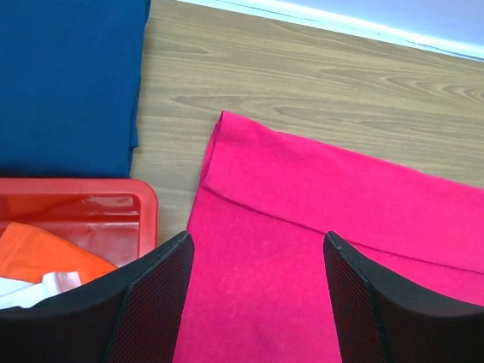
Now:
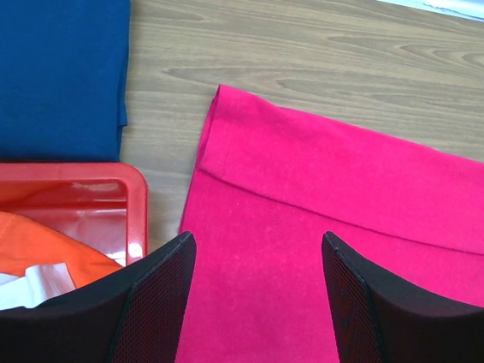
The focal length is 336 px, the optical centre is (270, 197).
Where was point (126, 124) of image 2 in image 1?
[136, 145]
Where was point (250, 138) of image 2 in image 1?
[250, 159]
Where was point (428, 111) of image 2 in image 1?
[413, 137]
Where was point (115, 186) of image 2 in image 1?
[129, 199]
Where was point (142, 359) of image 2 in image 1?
on the gripper
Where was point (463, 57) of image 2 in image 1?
[443, 89]
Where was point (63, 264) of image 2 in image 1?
[76, 273]
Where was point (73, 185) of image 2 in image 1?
[90, 199]
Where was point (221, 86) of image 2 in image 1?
[223, 112]
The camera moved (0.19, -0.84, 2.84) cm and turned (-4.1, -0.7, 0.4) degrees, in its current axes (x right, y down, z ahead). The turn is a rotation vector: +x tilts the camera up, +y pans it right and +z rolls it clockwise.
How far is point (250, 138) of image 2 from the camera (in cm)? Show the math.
Match in image 1: (250, 159)
Lens distortion: small
With the camera's turn undone = (250, 159) rotated by (4.1, 0.7, -0.4) degrees = (254, 135)
Shift in x = 254 - 250 = 4 px, too small to triangulate
Depth by eye ≈ 34.6 cm
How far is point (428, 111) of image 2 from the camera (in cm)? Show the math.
Match in image 1: (413, 137)
Lens distortion: small
With the camera's turn undone = (413, 137) rotated by (4.1, 0.7, -0.4) degrees = (420, 110)
Shift in x = 420 - 428 = -8 px, too small to triangulate
Depth by eye ≈ 40.7 cm
